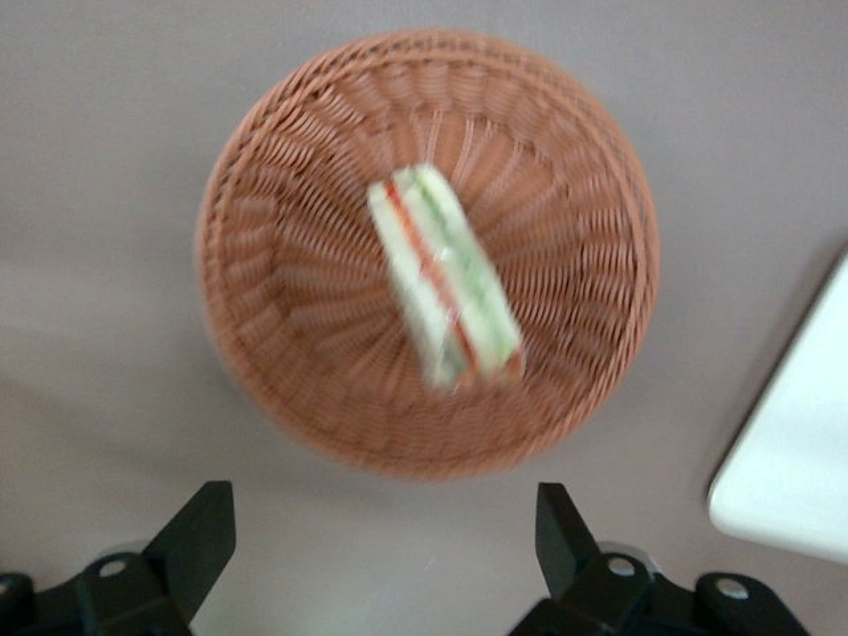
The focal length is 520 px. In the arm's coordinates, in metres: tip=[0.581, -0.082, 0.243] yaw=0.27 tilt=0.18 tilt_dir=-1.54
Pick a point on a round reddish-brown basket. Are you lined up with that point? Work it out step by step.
Round reddish-brown basket: at (266, 265)
Going straight down, the gripper lands at: (416, 330)
Offset right in the picture ≈ -0.110 m
Offset up in the picture ≈ 0.021 m
Picture right, in the arm's axes = (cos(yaw), sin(yaw)) = (cos(0.27), sin(0.27)) = (0.964, 0.267)
Picture up, in the arm's axes = (-sin(yaw), cos(yaw)) = (-0.267, 0.964)
Move = offset right × picture right + offset up × picture up = -0.110 × (0.964, 0.267) + 0.021 × (-0.267, 0.964) = (-0.112, -0.009) m
New position = tip + move = (0.581, -0.082) + (-0.112, -0.009) = (0.469, -0.091) m
Distance to move = √((-0.112)² + (-0.009)²) = 0.112 m
Lined up (within 0.02 m)? 0.112 ≥ 0.02, so no
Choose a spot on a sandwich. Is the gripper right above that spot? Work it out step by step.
Sandwich: at (444, 284)
Going straight down, the gripper lands at: (416, 330)
Offset right in the picture ≈ 0.017 m
Offset up in the picture ≈ 0.030 m
Picture right, in the arm's axes = (cos(yaw), sin(yaw)) = (cos(0.27), sin(0.27)) = (0.964, 0.267)
Picture up, in the arm's axes = (-sin(yaw), cos(yaw)) = (-0.267, 0.964)
Move = offset right × picture right + offset up × picture up = 0.017 × (0.964, 0.267) + 0.030 × (-0.267, 0.964) = (0.008, 0.033) m
New position = tip + move = (0.581, -0.082) + (0.008, 0.033) = (0.589, -0.049) m
Distance to move = √(0.008² + 0.033²) = 0.034 m
Lined up (within 0.02 m)? 0.034 ≥ 0.02, so no
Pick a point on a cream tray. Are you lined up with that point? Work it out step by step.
Cream tray: at (795, 464)
Going straight down, the gripper lands at: (416, 330)
Offset right in the picture ≈ 0.310 m
Offset up in the picture ≈ -0.151 m
Picture right, in the arm's axes = (cos(yaw), sin(yaw)) = (cos(0.27), sin(0.27)) = (0.964, 0.267)
Picture up, in the arm's axes = (-sin(yaw), cos(yaw)) = (-0.267, 0.964)
Move = offset right × picture right + offset up × picture up = 0.310 × (0.964, 0.267) + (-0.151) × (-0.267, 0.964) = (0.339, -0.063) m
New position = tip + move = (0.581, -0.082) + (0.339, -0.063) = (0.920, -0.145) m
Distance to move = √(0.339² + (-0.063)²) = 0.345 m
Lined up (within 0.02 m)? 0.345 ≥ 0.02, so no
